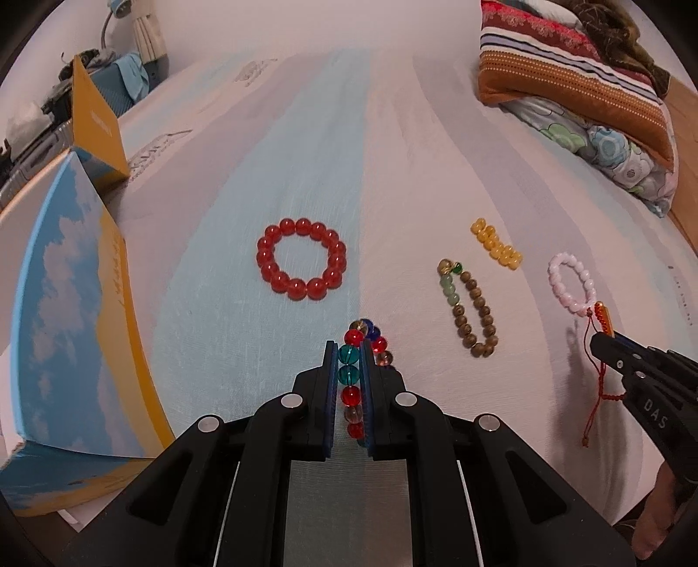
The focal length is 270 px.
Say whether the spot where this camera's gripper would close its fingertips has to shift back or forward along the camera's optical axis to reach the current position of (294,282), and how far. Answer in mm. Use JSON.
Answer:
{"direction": "forward", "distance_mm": 49}

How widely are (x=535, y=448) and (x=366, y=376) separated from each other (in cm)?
14.3

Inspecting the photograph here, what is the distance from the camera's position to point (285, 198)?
24.3 cm

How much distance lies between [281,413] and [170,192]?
30.3cm

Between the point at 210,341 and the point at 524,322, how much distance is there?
22.9cm

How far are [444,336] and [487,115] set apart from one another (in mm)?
633

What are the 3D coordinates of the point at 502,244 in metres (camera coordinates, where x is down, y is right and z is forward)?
(-0.039, 0.142, 0.214)

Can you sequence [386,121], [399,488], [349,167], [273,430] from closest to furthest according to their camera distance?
[273,430]
[399,488]
[349,167]
[386,121]

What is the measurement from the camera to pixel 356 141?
12.85 inches

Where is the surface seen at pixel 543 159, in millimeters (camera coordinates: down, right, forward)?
(-255, 394, 385)

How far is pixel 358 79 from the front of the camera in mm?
557

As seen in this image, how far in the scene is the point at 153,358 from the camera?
0.148 m

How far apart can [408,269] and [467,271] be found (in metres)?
0.046

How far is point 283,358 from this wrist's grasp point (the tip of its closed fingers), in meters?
0.047

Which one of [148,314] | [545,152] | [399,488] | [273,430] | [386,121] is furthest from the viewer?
[545,152]

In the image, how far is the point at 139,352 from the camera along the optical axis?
14.4 cm

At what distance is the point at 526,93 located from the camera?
465mm

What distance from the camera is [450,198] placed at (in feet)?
0.835

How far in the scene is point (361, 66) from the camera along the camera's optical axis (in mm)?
631

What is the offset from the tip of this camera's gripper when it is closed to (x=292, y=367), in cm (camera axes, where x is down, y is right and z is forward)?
(1.3, -3.2, 2.3)

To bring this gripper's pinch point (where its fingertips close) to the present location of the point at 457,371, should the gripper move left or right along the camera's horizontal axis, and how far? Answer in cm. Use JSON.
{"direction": "right", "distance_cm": 7.1}

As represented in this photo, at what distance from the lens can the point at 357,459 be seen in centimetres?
12.5

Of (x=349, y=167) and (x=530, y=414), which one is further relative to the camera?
(x=349, y=167)

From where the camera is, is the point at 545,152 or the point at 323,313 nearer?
the point at 323,313

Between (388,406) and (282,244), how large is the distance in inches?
6.36

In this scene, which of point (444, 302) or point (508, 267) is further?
point (508, 267)

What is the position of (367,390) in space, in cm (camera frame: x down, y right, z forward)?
(3.4, 0.7, 8.5)
